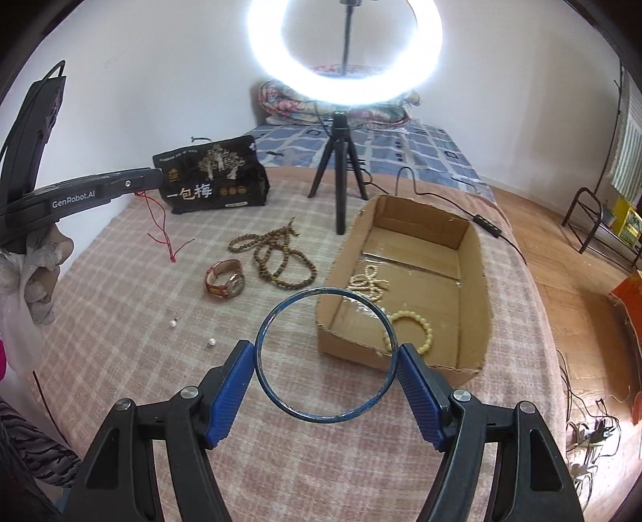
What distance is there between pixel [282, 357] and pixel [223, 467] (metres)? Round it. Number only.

0.14

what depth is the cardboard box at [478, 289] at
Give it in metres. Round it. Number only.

0.26

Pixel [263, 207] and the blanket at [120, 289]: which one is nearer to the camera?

blanket at [120, 289]

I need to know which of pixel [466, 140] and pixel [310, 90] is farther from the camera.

pixel [466, 140]

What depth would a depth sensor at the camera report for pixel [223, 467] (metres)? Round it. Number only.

0.17

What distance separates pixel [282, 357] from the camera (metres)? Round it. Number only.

0.26

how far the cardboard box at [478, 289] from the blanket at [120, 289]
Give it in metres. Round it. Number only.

0.54

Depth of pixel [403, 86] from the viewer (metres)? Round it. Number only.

0.26

